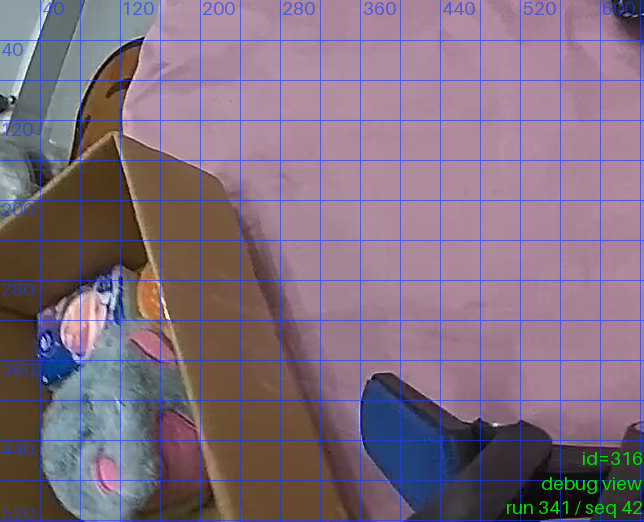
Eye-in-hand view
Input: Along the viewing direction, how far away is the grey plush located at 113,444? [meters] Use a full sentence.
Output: From where the picture was taken, the grey plush located at 113,444 is about 0.292 m away.
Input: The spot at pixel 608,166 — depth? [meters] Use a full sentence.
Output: The spot at pixel 608,166 has a depth from the camera of 0.269 m.
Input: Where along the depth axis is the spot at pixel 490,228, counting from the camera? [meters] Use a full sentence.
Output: Measured from the camera, the spot at pixel 490,228 is 0.295 m away.
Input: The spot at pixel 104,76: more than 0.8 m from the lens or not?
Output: Yes.
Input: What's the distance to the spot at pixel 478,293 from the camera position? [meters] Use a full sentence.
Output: Relative to the camera, the spot at pixel 478,293 sits at a depth of 0.291 m.
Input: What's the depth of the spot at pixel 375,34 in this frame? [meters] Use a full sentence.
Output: Looking through the camera, the spot at pixel 375,34 is about 0.357 m away.
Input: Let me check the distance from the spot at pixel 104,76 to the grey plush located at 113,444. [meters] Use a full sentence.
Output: Between the spot at pixel 104,76 and the grey plush located at 113,444, the distance is 1.124 m.
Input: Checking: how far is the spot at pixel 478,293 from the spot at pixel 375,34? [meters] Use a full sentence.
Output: The estimated distance from the spot at pixel 375,34 to the spot at pixel 478,293 is 0.149 m.
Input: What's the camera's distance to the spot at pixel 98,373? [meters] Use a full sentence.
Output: From where the picture was taken, the spot at pixel 98,373 is about 0.313 m away.
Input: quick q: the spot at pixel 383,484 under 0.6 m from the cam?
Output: Yes.
